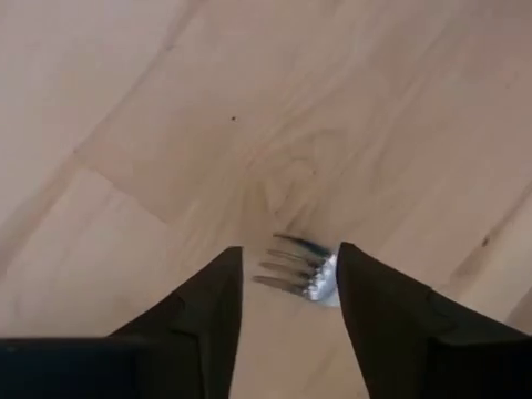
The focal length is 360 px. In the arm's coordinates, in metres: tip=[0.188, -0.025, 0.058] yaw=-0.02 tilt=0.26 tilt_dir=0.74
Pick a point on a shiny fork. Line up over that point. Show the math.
Shiny fork: at (305, 278)
Where the gripper would land: (253, 220)
Gap right in the picture ~ 0.026 m
Gap up in the picture ~ -0.030 m
Picture right, in the arm's axes = (cos(yaw), sin(yaw)) = (cos(-0.02), sin(-0.02)) = (1.000, -0.020)
Picture up, in the arm's axes = (-sin(yaw), cos(yaw)) = (0.020, 1.000)
Move = gap right * picture right + gap up * picture up = 0.026 * (1.000, -0.020) + (-0.030) * (0.020, 1.000) = (0.025, -0.031) m
New position = tip + move = (0.188, -0.025) + (0.025, -0.031) = (0.213, -0.056) m
Length of the move = sqrt(0.025**2 + (-0.031)**2) = 0.040 m
Lined up already (within 0.02 m)? 0.040 >= 0.02, so no
